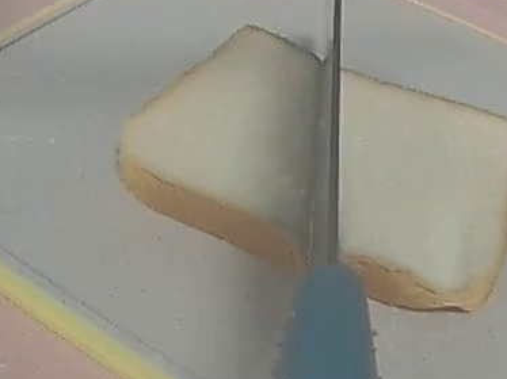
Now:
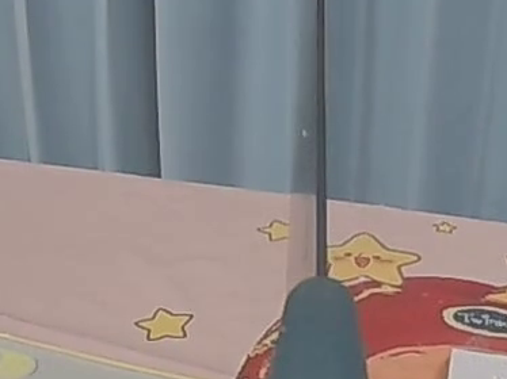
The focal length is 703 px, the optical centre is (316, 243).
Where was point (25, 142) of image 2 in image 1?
out of view
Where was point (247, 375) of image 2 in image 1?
out of view
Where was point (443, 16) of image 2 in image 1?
out of view
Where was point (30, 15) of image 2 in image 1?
out of view
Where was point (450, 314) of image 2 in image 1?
out of view
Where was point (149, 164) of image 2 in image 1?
out of view
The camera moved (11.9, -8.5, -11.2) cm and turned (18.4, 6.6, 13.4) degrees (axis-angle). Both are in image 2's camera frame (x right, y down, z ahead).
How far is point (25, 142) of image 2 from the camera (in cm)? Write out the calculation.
In image 1: out of view, so can't triangulate
Depth ≈ 127.0 cm
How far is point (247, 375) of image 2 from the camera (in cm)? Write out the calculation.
In image 1: out of view, so can't triangulate
Depth ≈ 42.0 cm
